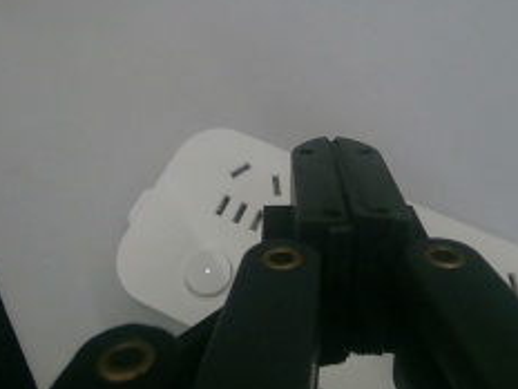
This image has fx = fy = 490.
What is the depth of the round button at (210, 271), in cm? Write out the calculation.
True size ~ 1.4 cm
Edges: (192, 290), (225, 257)
Size in the image = sqrt((225 - 192)**2 + (290 - 257)**2) = 47 px
Distance = focal length * true size / size in the image = 490 * 1.4 / 47 = 14.6 cm
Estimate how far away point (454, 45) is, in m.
0.246
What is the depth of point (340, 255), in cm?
7.2
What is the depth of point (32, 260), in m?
0.182
